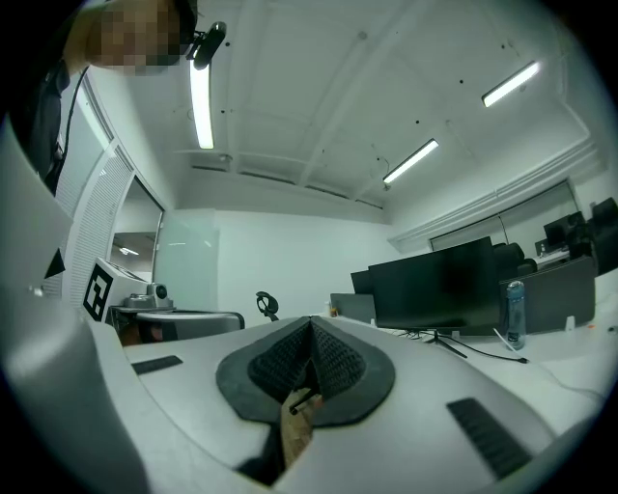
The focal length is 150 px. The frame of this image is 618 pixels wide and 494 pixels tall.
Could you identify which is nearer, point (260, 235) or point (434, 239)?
point (260, 235)

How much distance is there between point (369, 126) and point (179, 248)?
3.665 metres

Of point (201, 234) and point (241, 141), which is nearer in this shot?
point (201, 234)

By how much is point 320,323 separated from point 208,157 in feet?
12.433

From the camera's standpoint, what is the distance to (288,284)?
8.026 feet

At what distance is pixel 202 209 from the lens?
1.958 meters

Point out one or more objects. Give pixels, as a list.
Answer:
- monitor (445, 287)

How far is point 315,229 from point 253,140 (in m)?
2.152

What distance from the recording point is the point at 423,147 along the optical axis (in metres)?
1.732

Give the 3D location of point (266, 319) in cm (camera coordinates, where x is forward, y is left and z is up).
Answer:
(210.1, 69.7, -118.4)

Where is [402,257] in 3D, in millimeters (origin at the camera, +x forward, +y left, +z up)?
(3944, -2755, -366)

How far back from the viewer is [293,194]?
3.197 metres

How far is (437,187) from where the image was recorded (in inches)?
104.54

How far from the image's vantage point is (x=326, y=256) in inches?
116.12

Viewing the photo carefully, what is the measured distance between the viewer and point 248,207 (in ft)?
8.706

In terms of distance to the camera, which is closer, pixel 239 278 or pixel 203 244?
pixel 203 244

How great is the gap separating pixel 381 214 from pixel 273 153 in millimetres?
3578

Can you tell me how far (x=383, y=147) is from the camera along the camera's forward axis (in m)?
2.458
